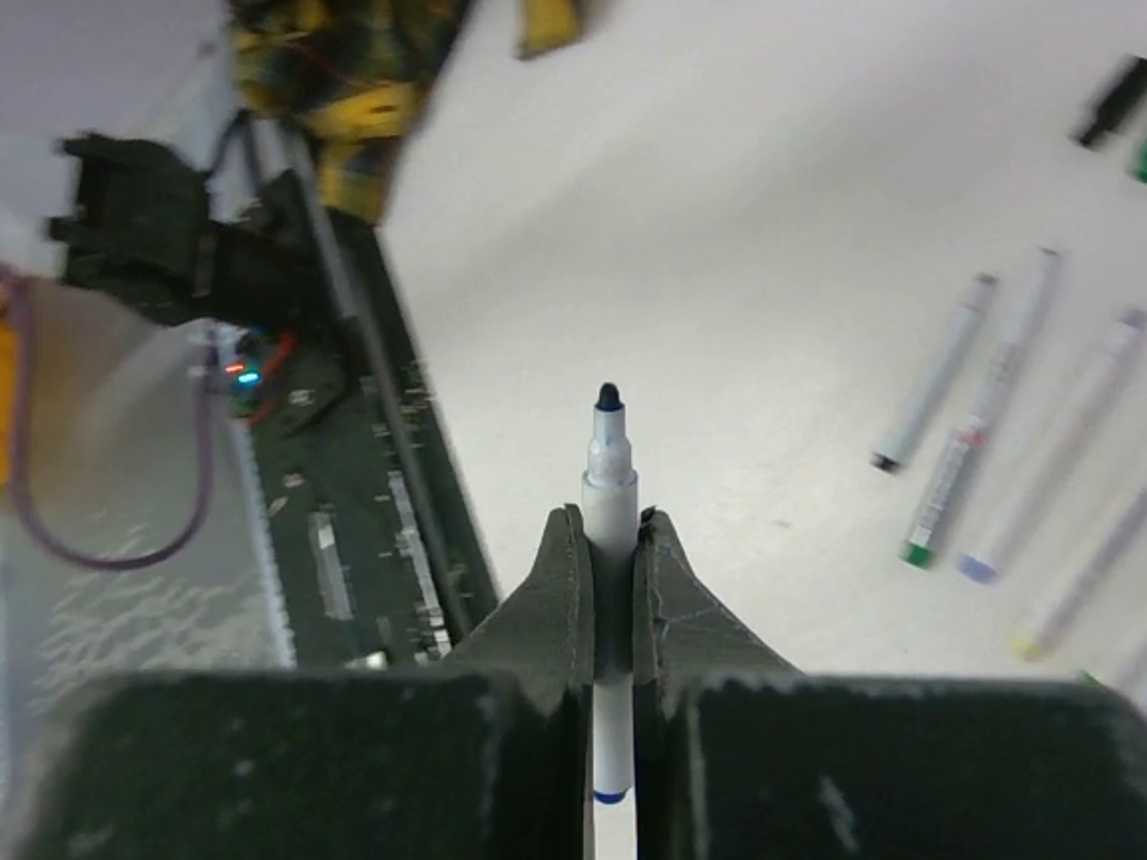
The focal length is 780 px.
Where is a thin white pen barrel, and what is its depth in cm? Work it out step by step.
Location: (922, 401)
Opposite edges: (888, 460), (993, 277)
Size in the image = √((993 − 888)² + (460 − 277)²) = 211 px
Real size ≈ 8.3 cm
Depth = focal length × real size ÷ size in the image = 780 × 8.3 ÷ 211 = 30.7 cm
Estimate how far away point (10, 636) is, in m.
0.649
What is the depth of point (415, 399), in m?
0.462
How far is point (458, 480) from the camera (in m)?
0.430
